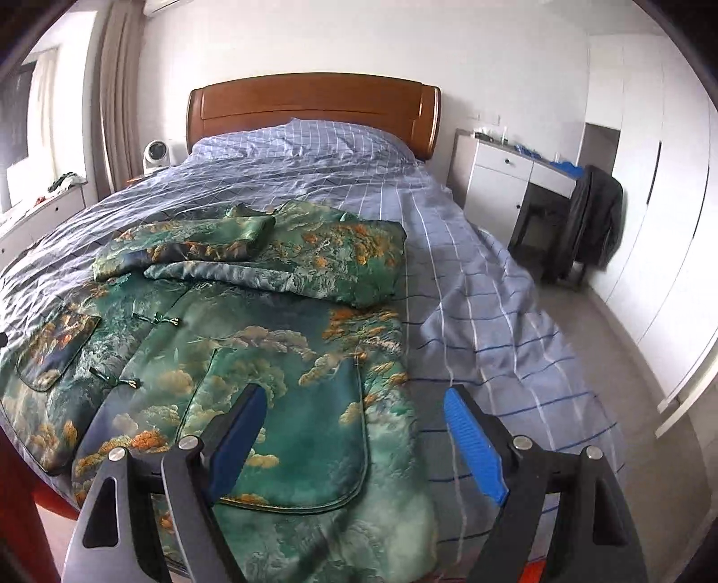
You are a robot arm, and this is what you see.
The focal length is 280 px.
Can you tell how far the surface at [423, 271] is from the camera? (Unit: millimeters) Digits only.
428
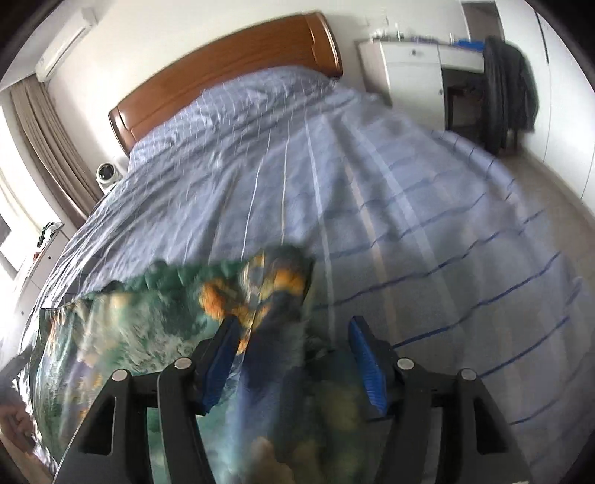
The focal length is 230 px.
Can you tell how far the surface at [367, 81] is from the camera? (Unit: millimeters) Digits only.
1211
